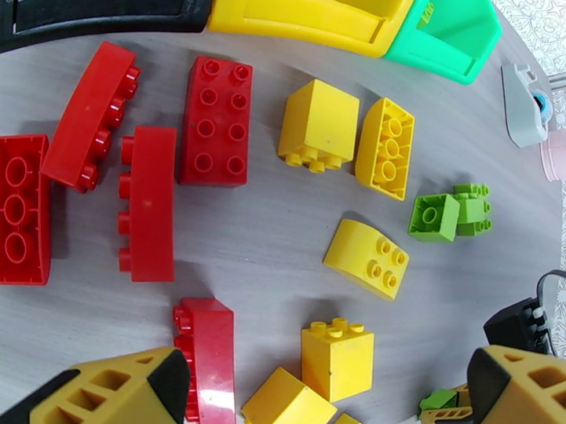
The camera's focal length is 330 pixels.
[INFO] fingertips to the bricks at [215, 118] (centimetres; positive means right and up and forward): [-5.2, 5.8, 9.8]
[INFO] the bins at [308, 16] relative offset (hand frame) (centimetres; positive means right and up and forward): [-0.7, 11.0, 13.1]
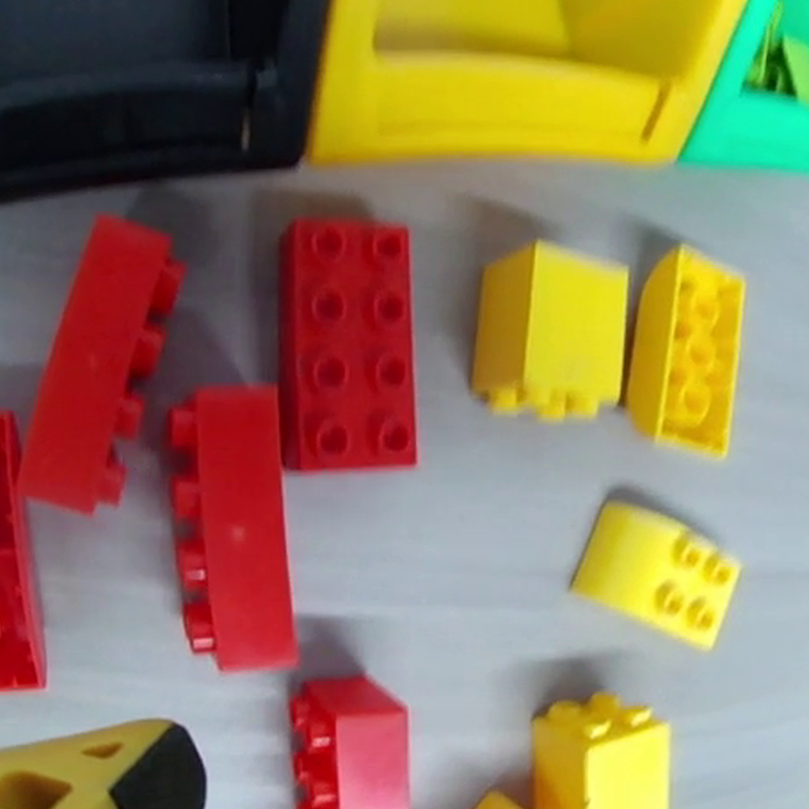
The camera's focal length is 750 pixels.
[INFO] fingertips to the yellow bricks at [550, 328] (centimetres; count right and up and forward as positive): [1.5, 1.5, 13.2]
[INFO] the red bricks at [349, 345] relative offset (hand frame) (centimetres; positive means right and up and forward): [-3.7, 1.7, 11.6]
